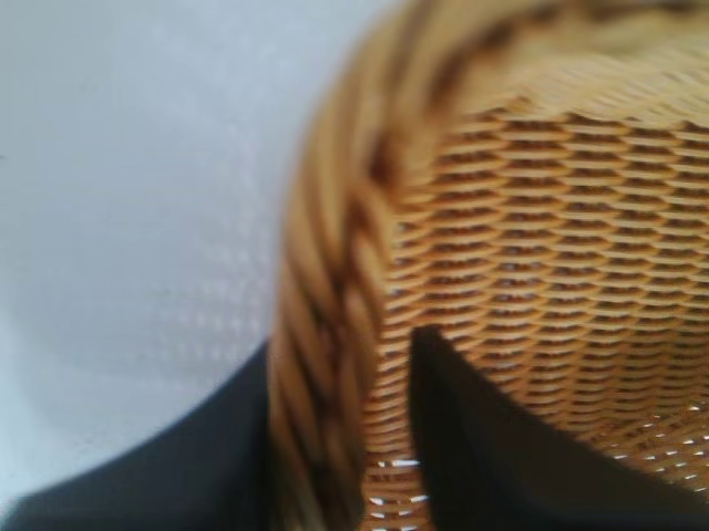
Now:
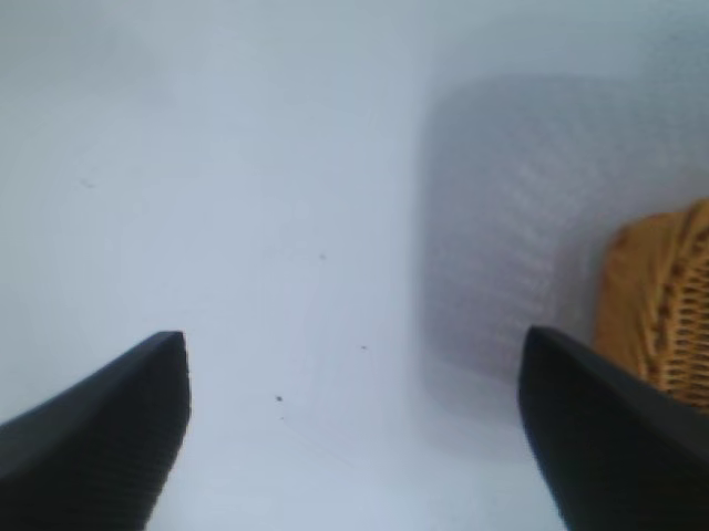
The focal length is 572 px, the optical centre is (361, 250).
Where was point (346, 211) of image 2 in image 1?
out of view
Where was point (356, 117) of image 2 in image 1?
out of view
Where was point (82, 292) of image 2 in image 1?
out of view
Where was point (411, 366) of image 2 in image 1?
[43, 366]
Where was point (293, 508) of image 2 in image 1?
out of view
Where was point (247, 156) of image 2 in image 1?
out of view
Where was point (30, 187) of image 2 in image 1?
out of view
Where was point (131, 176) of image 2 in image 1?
out of view
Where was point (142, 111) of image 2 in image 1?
out of view
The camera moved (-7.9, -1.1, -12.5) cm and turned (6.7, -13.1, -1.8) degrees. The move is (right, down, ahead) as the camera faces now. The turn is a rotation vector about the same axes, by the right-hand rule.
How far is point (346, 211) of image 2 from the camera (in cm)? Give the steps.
In image 1: out of view, so can't triangulate
Depth by eye ≈ 27.6 cm
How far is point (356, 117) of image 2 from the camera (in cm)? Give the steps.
In image 1: out of view, so can't triangulate
Depth by eye ≈ 26.6 cm
